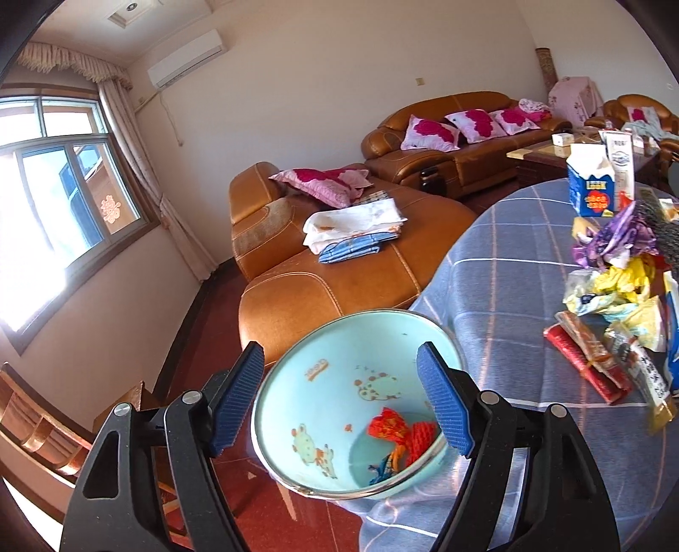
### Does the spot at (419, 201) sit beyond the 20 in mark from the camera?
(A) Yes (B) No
(A)

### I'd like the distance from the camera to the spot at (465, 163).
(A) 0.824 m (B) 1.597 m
(B)

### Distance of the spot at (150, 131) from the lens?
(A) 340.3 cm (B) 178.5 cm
(B)

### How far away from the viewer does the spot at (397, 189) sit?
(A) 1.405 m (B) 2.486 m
(A)

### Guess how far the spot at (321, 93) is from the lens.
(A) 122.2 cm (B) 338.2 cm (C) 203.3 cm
(C)

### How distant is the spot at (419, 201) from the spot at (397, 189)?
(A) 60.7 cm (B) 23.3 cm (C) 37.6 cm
(C)

